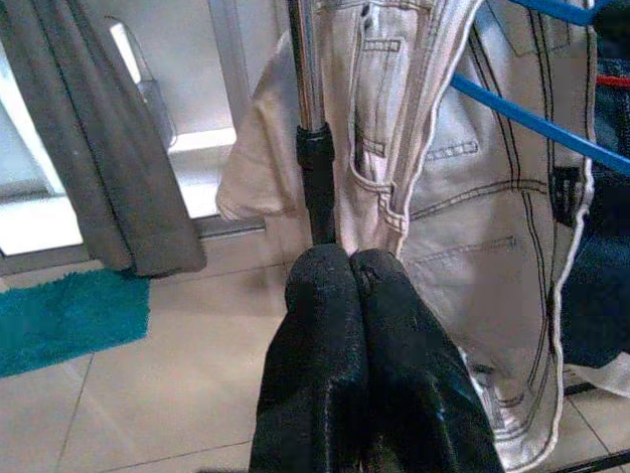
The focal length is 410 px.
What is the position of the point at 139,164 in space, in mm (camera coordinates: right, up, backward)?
(-398, 163, -927)

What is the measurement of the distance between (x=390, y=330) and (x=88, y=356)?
44.70 inches

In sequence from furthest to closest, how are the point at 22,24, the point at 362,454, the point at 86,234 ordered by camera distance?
the point at 86,234 → the point at 22,24 → the point at 362,454

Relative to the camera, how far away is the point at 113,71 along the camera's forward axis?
0.828m

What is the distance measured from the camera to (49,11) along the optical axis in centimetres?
75.1

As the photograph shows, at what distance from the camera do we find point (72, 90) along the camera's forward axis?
32.56 inches

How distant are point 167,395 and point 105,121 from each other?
0.611 meters

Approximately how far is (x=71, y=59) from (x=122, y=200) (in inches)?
12.55

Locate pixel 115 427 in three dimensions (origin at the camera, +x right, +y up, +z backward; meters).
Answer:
(-0.424, -0.406, -0.867)

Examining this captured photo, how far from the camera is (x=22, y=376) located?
3.193 ft

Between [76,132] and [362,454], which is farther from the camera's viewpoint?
[76,132]

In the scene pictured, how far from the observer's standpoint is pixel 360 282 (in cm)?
7.9

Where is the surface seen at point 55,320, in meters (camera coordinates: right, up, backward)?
(-0.696, -0.226, -1.096)

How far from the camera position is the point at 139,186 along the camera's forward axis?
3.148ft

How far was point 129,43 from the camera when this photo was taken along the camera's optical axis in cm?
94.7

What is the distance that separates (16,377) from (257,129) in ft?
3.118

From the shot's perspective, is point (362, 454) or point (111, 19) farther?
point (111, 19)

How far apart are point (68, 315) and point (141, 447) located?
471mm

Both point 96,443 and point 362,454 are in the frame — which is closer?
point 362,454

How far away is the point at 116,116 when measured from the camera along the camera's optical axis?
2.825 feet

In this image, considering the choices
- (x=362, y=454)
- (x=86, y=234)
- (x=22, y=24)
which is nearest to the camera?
(x=362, y=454)

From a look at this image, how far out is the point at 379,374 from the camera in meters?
0.061
